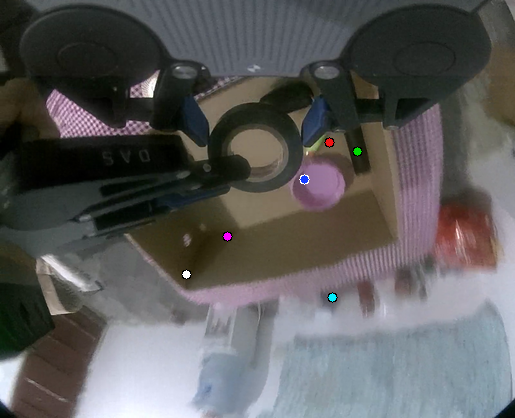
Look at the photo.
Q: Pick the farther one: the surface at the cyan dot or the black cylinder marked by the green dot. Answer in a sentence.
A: I think the surface at the cyan dot.
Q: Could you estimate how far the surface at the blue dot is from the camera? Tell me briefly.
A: Estimated at 31.7 cm.
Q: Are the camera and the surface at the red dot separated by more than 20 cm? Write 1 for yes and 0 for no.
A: 1
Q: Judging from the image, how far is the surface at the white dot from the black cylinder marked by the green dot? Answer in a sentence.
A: They're about 30.5 cm apart.
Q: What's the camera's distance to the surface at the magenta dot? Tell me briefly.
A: Looks like 40.1 cm.
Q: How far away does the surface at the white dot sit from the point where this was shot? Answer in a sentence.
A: The depth is 35.5 cm.
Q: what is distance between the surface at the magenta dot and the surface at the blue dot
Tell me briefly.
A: 16.6 cm
